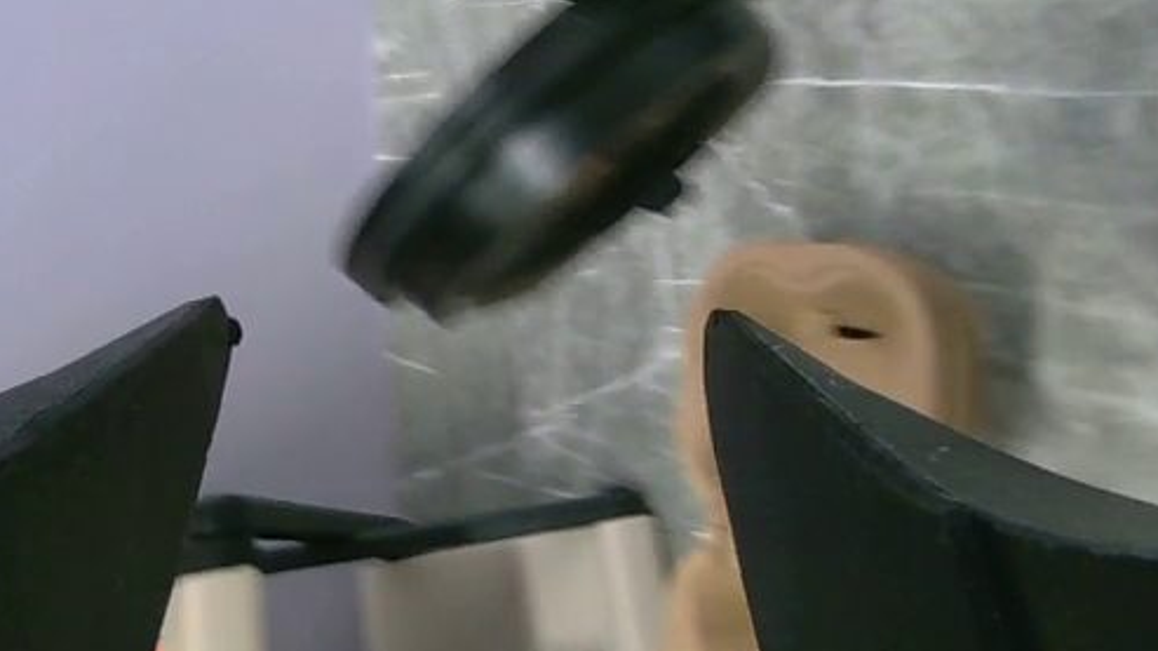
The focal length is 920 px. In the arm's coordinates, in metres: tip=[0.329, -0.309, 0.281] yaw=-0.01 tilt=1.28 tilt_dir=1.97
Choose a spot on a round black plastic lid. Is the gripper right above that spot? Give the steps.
Round black plastic lid: pixel (579, 135)
Spot straight below the gripper: (1122, 374)
Gap right in the picture ≈ 0.030 m (as if seen from straight overhead; perspective puts the point's pixel left of the landing spot)
Gap up in the picture ≈ 0.025 m
Picture right, in the arm's axes = (cos(yaw), sin(yaw)) = (cos(-0.01), sin(-0.01)) = (1.000, -0.010)
Picture up, in the arm's axes = (-sin(yaw), cos(yaw)) = (0.010, 1.000)
Move = gap right × picture right + gap up × picture up = 0.030 × (1.000, -0.010) + 0.025 × (0.010, 1.000) = (0.030, 0.025) m
Goal = tip + move = (0.329, -0.309) + (0.030, 0.025) = (0.359, -0.284) m
Length of the move = √(0.030² + 0.025²) = 0.039 m
Lined up (within 0.02 m)? 0.039 ≥ 0.02, so no
